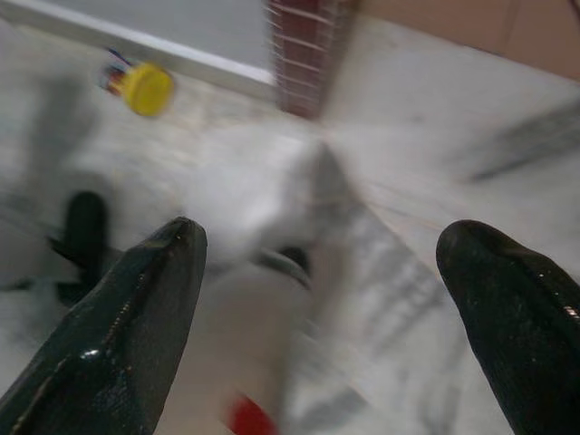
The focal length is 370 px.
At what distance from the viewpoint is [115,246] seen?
64.8cm

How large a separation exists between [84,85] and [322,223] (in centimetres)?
47.9

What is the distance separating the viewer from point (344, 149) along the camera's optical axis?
2.125 feet

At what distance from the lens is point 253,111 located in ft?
2.126

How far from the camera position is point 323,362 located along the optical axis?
636 mm

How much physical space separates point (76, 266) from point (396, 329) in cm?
54.6

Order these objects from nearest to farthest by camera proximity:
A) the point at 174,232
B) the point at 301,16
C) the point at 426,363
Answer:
the point at 174,232 → the point at 301,16 → the point at 426,363

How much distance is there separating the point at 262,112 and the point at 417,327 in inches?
18.13

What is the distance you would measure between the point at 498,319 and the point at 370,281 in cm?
58.5

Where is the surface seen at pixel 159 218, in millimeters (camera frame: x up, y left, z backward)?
(-9, 228, -648)

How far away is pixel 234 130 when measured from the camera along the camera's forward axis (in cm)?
64.8

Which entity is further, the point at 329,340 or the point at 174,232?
the point at 329,340

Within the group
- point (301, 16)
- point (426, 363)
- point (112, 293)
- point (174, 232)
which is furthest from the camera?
point (426, 363)

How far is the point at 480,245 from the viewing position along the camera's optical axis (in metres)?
0.082

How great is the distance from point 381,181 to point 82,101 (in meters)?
0.540

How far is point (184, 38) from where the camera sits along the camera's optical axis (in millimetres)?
531

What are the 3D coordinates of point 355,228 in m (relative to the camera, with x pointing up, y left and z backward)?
(-0.026, -0.116, -0.646)

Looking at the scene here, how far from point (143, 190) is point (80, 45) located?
27.5cm

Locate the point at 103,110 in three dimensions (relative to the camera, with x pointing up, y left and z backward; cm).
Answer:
(18.2, 32.4, -64.5)

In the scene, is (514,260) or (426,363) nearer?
(514,260)

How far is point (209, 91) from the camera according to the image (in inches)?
25.48

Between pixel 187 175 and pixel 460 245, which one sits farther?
pixel 187 175

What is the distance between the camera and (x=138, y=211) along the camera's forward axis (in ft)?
2.126
